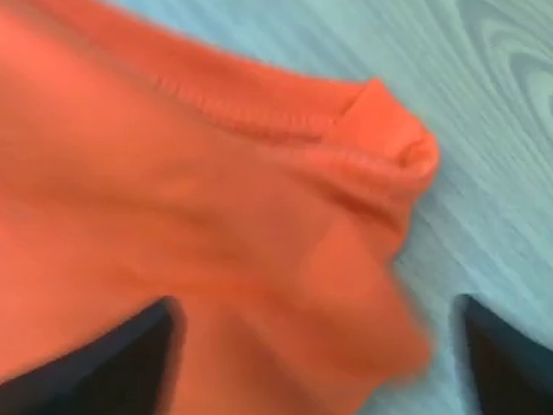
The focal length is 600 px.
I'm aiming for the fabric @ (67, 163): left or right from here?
left

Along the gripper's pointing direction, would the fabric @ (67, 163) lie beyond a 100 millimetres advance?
no

